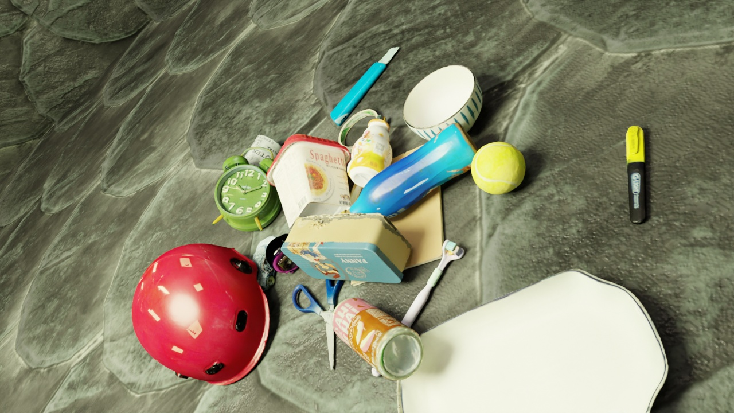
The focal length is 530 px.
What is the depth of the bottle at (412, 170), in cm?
72.8
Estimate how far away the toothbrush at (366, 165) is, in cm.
84.8
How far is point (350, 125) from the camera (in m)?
0.912
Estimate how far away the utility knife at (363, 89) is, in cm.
98.6
